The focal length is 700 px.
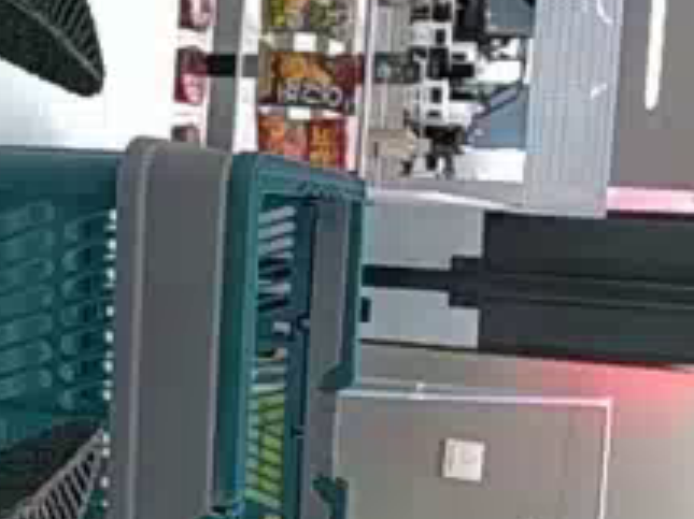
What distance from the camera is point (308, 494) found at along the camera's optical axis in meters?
0.605

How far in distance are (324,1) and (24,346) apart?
1423 mm

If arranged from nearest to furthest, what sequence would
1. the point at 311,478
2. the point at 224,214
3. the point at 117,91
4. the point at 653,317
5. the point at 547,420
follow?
the point at 224,214 → the point at 311,478 → the point at 117,91 → the point at 653,317 → the point at 547,420

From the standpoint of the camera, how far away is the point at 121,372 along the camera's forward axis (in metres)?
0.300

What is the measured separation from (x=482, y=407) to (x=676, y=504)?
2.205 ft

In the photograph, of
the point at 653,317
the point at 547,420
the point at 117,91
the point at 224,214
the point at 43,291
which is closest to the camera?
the point at 224,214

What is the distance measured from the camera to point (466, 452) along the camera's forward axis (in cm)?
228.0

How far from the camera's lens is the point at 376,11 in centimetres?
146.5

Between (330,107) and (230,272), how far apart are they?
1.399 metres

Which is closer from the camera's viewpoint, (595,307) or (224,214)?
(224,214)

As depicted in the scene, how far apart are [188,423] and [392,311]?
6.741ft

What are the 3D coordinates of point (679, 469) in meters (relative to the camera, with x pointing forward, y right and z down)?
(2.151, 1.046, 0.661)

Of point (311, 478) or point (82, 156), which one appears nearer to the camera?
point (82, 156)

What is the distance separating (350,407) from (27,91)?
1941 mm

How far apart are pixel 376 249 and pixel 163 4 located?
63.73 inches

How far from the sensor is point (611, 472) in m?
2.195

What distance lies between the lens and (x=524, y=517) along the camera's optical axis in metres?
2.251

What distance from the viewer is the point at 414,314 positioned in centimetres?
232.7

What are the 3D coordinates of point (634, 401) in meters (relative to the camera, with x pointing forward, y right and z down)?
(2.169, 0.908, 0.449)

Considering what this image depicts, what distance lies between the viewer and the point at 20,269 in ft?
1.067

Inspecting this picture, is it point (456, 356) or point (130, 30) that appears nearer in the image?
point (130, 30)

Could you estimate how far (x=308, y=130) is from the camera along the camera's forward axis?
5.447 ft

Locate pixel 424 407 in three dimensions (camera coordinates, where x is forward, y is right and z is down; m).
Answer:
(2.306, 0.258, 0.491)
